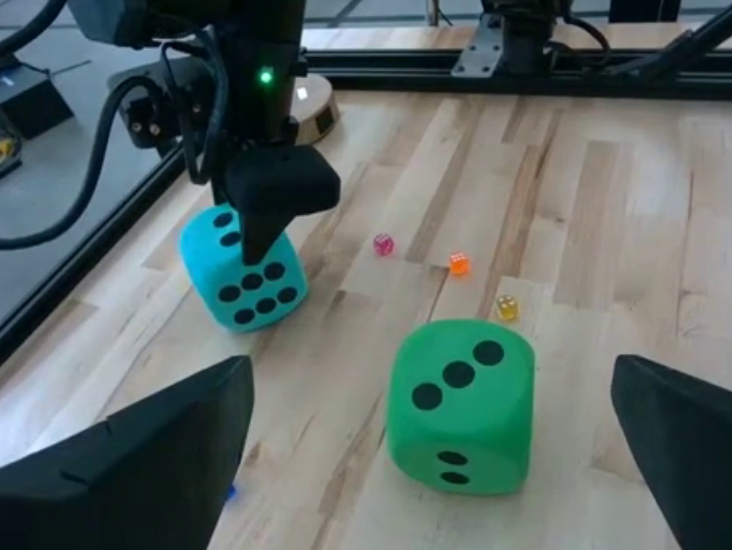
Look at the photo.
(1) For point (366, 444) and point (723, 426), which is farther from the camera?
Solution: point (366, 444)
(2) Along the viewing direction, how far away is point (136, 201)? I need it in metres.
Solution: 0.593 metres
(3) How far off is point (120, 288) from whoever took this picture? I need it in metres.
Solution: 0.518 metres
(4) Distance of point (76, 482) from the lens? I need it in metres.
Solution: 0.059 metres
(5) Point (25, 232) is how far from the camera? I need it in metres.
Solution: 2.364 metres
